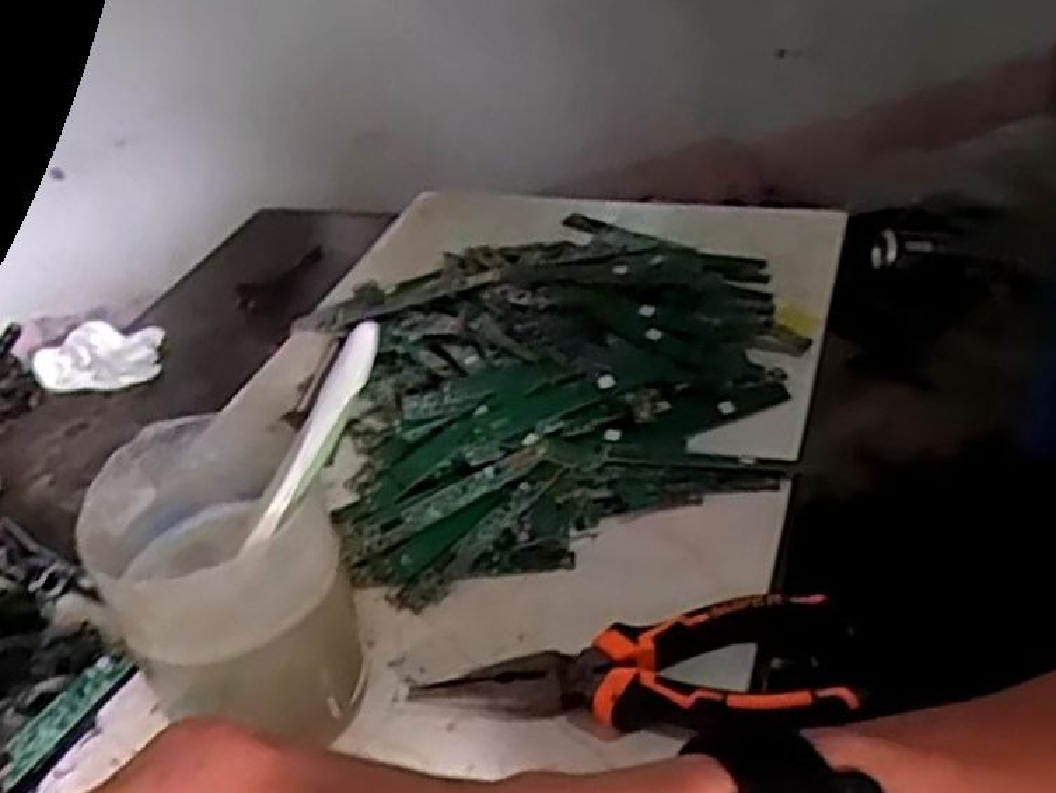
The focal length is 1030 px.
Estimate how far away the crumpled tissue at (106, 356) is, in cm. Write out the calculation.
Endpoints: (30, 360), (160, 355)
Real size: about 7.8 cm
Size in the image = sqrt((160 - 30)^2 + (360 - 355)^2) = 130 px
Depth = focal length * real size / size in the image = 1030 * 7.8 / 130 = 61.8 cm
